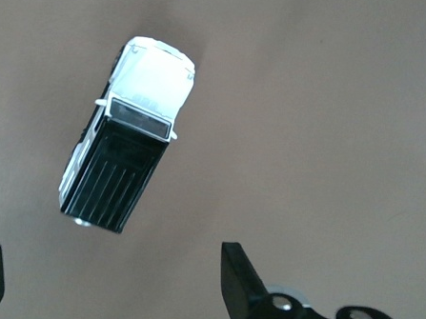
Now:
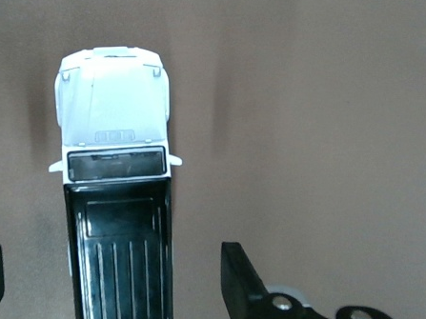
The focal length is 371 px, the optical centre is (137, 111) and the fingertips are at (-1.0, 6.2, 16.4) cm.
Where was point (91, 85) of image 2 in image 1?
[148, 63]
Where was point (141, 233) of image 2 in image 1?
[134, 167]
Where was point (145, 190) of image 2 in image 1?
[150, 143]
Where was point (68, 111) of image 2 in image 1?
[125, 72]
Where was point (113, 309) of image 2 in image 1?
[91, 206]
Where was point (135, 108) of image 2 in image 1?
[168, 92]
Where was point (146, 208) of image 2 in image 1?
[145, 153]
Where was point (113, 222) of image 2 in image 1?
[122, 152]
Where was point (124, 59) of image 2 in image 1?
[174, 57]
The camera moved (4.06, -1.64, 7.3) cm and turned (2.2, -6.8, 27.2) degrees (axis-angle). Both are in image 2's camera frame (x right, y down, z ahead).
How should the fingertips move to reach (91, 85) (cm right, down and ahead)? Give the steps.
In image 1: (148, 63)
Lens distortion: small
With the camera's turn undone = (148, 63) rotated by (-2.2, 6.8, -27.2) degrees = (171, 67)
Shift in x = 171 - 91 = 80 px
Pixels from centre = 171 - 137 = 34 px
Depth = (focal length * move right - pixels from centre * move ahead) / shift = (371 * 4.06 - 34 * 7.3) / 80 = (1506.26 - 248.2) / 80 = 1258.06 / 80 = 15.7 cm
Right of the camera = (x - centre x) * depth / focal length = (91 - 137) * 15.7 / 371 = -1.9 cm
Down from the camera = (y - centre y) * depth / focal length = (85 - 111) * 15.7 / 371 = -1.1 cm
From the fingertips = (right, down, depth) - fingertips = (-1.9, -1.1, 15.7) - (-1.0, 6.2, 16.4) = (-0.9, -7.3, -0.7) cm
Between the fingers? no
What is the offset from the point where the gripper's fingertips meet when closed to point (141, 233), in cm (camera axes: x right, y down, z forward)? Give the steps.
In image 1: (134, 167)
Lens distortion: small
With the camera's turn undone = (134, 167) rotated by (-2.2, 6.8, -27.2) degrees = (207, 167)
Shift in x = 207 - 141 = 66 px
Pixels from centre = 207 - 137 = 70 px
Depth = (focal length * move right - pixels from centre * move ahead) / shift = (371 * 4.06 - 70 * 7.3) / 66 = (1506.26 - 511) / 66 = 995.26 / 66 = 15.1 cm
Right of the camera = (x - centre x) * depth / focal length = (141 - 137) * 15.1 / 371 = 0.2 cm
Down from the camera = (y - centre y) * depth / focal length = (233 - 111) * 15.1 / 371 = 5.0 cm
From the fingertips = (right, down, depth) - fingertips = (0.2, 5.0, 15.1) - (-1.0, 6.2, 16.4) = (1.2, -1.2, -1.3) cm
Between the fingers? maybe
